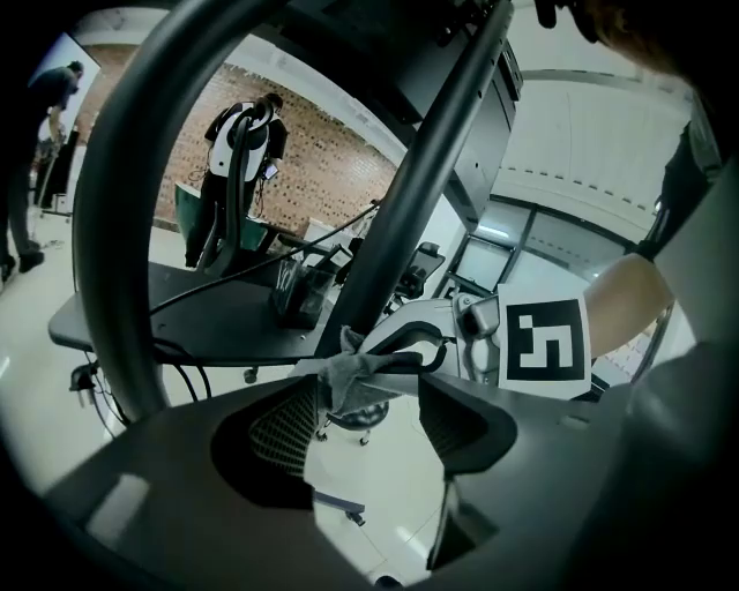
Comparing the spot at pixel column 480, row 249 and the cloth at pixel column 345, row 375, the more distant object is the spot at pixel column 480, row 249.
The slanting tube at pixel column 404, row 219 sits six inches from the camera.
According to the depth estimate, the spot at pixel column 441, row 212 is one hundred twenty-three inches from the camera.
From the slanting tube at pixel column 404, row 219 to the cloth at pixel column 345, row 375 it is six inches.
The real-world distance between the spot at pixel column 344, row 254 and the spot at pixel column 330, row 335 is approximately five inches.
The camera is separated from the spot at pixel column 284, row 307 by ten inches.
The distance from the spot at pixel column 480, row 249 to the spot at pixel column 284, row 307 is one hundred thirty-one inches.
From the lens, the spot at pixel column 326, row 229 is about one hundred twelve inches away.
